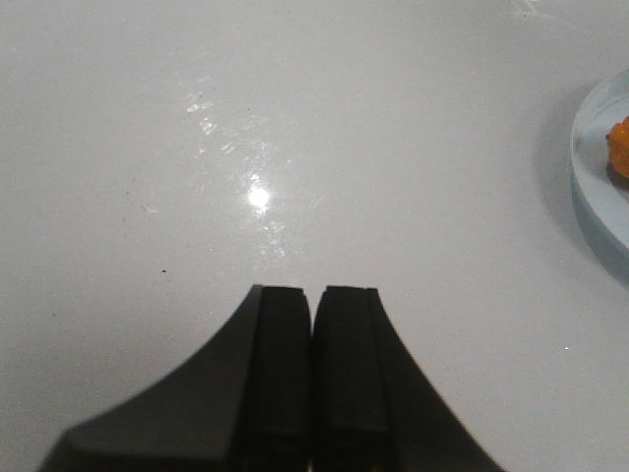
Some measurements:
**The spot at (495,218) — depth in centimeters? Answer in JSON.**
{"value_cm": 32.5}

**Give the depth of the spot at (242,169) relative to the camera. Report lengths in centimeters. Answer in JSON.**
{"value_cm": 35.6}

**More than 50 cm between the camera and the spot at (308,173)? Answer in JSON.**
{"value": false}

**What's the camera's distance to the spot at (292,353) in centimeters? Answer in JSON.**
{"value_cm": 8.8}

